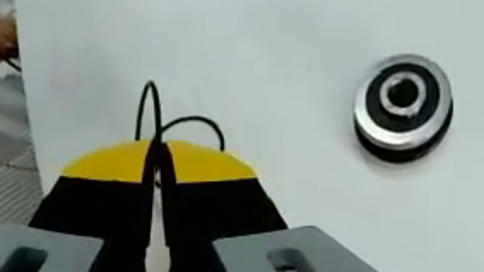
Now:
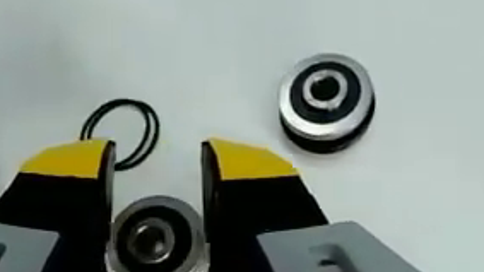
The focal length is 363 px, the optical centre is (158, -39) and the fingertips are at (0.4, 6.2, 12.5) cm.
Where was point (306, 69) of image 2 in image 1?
[381, 72]
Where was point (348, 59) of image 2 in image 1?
[423, 59]
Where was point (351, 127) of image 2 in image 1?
[430, 133]
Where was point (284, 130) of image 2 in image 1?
[361, 141]
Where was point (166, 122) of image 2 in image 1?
[230, 136]
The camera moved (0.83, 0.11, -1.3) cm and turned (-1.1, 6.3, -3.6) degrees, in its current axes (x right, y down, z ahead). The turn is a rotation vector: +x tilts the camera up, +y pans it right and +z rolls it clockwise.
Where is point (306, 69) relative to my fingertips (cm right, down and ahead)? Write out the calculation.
In image 1: (381, 72)
Lens distortion: too large to triangulate
Depth ≈ 14.4 cm
Right of the camera ≈ 6.5 cm
Down from the camera ≈ 4.7 cm
Offset = (right, down, depth) − fingertips = (6.5, 4.7, 14.4) − (0.4, 6.2, 12.5) = (6.1, -1.5, 1.9) cm
Would closing now pinch that exact spot? no
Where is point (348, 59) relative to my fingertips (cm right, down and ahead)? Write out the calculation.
In image 1: (423, 59)
Lens distortion: too large to triangulate
Depth ≈ 13.8 cm
Right of the camera ≈ 8.2 cm
Down from the camera ≈ 4.2 cm
Offset = (right, down, depth) − fingertips = (8.2, 4.2, 13.8) − (0.4, 6.2, 12.5) = (7.8, -2.0, 1.3) cm
Would closing now pinch that exact spot? no
